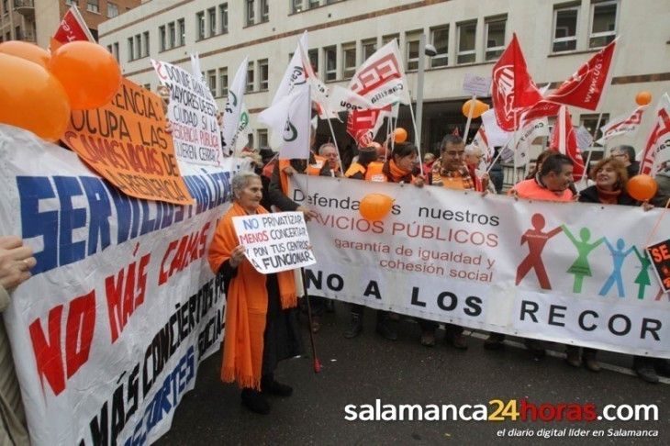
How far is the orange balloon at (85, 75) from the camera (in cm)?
179.8
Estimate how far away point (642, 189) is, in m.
3.792
